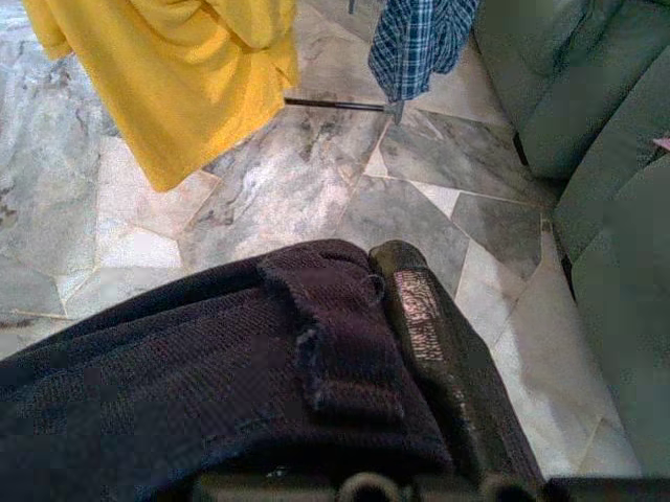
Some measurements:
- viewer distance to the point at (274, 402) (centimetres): 7.1
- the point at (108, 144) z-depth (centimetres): 103.1
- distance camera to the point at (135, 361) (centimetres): 7.6
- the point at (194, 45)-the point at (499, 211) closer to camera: point at (194, 45)
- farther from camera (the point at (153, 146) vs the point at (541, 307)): point at (541, 307)
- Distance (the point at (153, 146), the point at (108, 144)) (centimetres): 49.5
